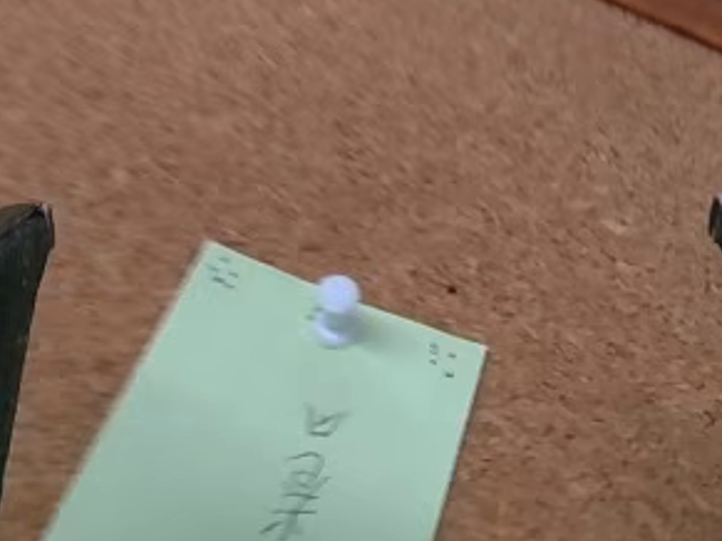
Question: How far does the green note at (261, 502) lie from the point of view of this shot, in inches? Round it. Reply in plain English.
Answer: The distance between the lens and the green note at (261, 502) is 6 in.

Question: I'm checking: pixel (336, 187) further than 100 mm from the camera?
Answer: Yes.

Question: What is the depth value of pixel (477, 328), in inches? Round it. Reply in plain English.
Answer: The distance between the lens and pixel (477, 328) is 7 in.

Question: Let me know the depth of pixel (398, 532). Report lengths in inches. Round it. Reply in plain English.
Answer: In camera coordinates, pixel (398, 532) has a depth of 6 in.

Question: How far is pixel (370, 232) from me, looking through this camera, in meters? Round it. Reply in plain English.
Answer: Measured from the camera, pixel (370, 232) is 0.18 m away.

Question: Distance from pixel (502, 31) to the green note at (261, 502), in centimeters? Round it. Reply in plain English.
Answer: Pixel (502, 31) lies at a distance from the green note at (261, 502) of about 12 cm.

